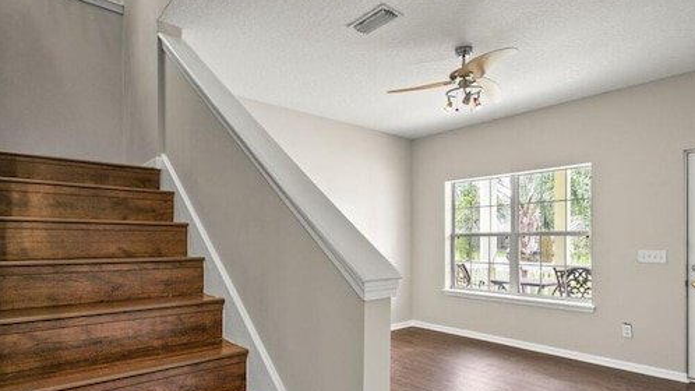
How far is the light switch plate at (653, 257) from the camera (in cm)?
379.1
